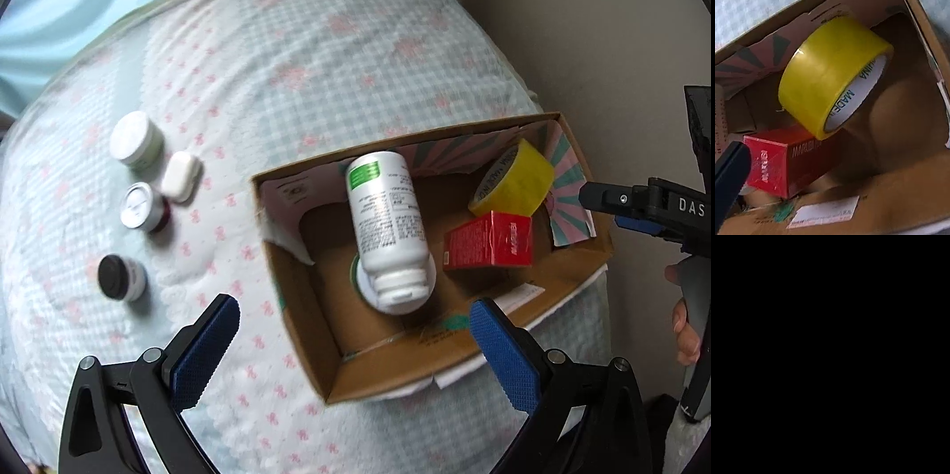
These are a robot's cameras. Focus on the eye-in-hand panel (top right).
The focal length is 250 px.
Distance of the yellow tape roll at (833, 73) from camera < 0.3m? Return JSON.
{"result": true}
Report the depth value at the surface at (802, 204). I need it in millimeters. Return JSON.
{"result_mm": 242}
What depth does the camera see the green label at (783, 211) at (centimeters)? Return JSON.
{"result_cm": 24.9}
